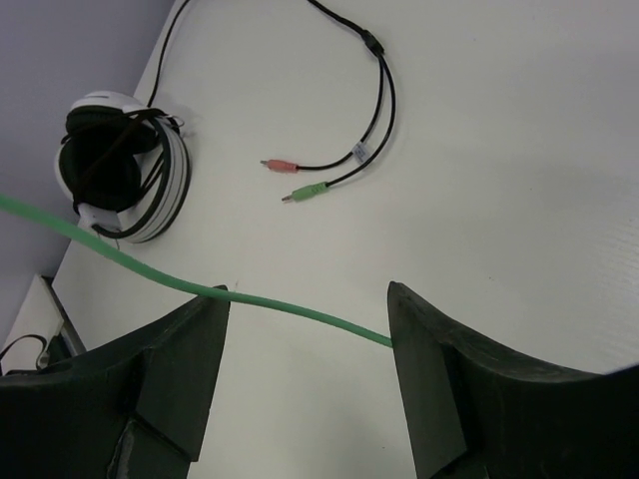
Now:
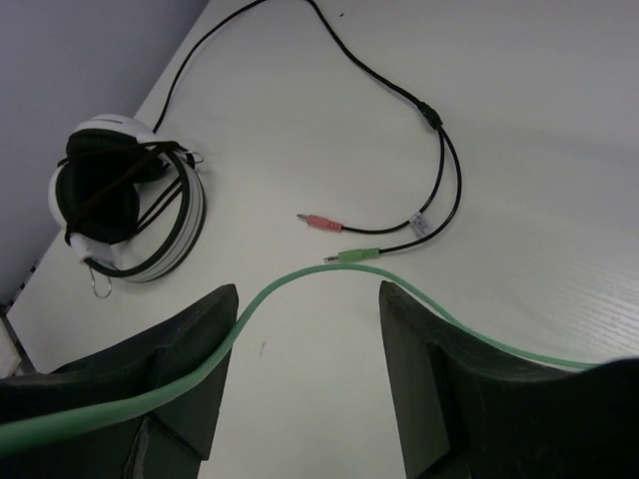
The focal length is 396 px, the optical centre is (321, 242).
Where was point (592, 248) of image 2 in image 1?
[512, 152]
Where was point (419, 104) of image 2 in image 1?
[362, 32]
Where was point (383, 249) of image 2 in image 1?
[329, 182]
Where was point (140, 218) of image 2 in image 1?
[142, 184]
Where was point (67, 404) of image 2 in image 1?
on the gripper
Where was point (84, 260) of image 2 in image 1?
[92, 227]
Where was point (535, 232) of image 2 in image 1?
[461, 143]
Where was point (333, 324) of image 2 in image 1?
[290, 258]
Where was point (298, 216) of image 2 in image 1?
[261, 162]
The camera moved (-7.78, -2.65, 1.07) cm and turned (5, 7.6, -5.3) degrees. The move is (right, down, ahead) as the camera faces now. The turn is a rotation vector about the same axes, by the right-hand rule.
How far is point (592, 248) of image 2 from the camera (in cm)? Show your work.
Same point in image 1: (512, 152)
Lens distortion: small
With the camera's turn undone = (512, 152) rotated by (-5, -7.6, 5.3) degrees = (454, 206)
Disparity in x = 454 − 592 = -138 px
Pixels from centre = 454 − 321 = 133 px
Depth = (focal length × move right − pixels from centre × move ahead) / disparity = (396 × (-7.78) − 133 × 1.07) / (-138) = (-3080.88 − 142.31) / (-138) = -3223.19 / (-138) = 23.4 cm
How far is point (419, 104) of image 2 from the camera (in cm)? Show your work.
Same point in image 1: (362, 32)
Lens distortion: small
With the camera's turn undone = (362, 32) rotated by (-5, -7.6, 5.3) degrees = (326, 78)
Disparity in x = 326 − 419 = -93 px
Pixels from centre = 326 − 321 = 5 px
Depth = (focal length × move right − pixels from centre × move ahead) / disparity = (396 × (-7.78) − 5 × 1.07) / (-93) = (-3080.88 − 5.35) / (-93) = -3086.23 / (-93) = 33.2 cm
